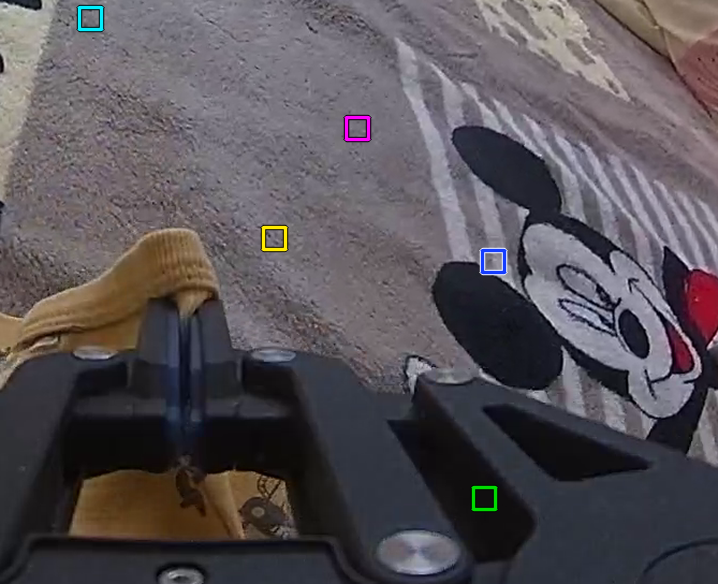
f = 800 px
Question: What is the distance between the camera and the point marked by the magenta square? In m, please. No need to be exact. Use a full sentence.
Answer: The depth at the point marked by the magenta square is 0.35 meters.

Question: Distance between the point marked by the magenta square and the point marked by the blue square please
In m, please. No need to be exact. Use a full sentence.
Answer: The estimated distance from the point marked by the blue square to the point marked by the magenta square is 0.08 meters.

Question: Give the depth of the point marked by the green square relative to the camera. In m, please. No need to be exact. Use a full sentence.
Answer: Looking through the camera, the point marked by the green square is about 0.08 meters away.

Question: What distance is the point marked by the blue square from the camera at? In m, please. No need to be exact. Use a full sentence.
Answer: In camera coordinates, the point marked by the blue square has a depth of 0.35 meters.

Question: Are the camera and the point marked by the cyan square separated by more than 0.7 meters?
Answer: Nope.

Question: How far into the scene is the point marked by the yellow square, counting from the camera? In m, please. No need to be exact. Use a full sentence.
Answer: In this image, the depth of the point marked by the yellow square is roughly 0.28 meters.

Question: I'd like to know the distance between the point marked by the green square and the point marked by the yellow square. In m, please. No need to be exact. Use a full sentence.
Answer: Going straight from the point marked by the green square to the point marked by the yellow square covers 0.21 meters.

